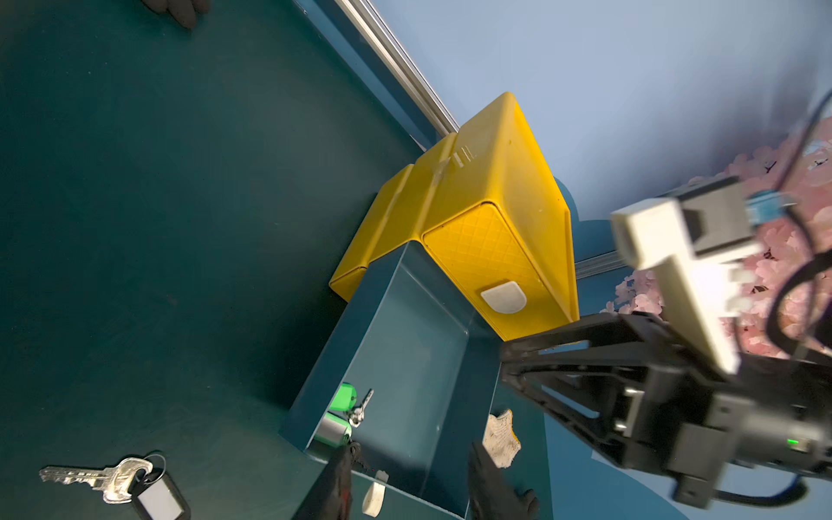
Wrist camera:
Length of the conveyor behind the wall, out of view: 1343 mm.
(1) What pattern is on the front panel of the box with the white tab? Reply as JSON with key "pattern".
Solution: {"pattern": "diamond crosshatch"}
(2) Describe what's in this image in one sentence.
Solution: A wrist camera looks down at a dark green surface with a key, an open bin holding small items and yellow boxes, with a black robot gripper on the right.
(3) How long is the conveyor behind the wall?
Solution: 1343 mm
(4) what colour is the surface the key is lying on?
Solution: The surface under the key is dark green.
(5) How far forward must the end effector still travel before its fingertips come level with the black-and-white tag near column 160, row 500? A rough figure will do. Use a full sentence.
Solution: For the fingertips to be even with the black-and-white tag near column 160, row 500, the arm must advance 0.05 m.
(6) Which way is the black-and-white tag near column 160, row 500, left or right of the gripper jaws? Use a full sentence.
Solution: In the photo, the black-and-white tag near column 160, row 500 is found to the left of the gripper.
